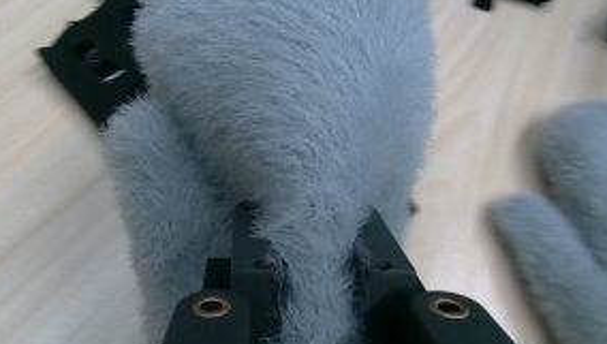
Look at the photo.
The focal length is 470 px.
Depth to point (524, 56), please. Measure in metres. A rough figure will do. 0.31
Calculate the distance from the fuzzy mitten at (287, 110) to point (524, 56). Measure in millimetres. 272
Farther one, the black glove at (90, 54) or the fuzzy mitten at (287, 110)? black glove
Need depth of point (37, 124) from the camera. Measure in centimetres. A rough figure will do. 21
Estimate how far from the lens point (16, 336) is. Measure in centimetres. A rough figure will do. 16
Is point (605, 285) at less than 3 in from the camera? no
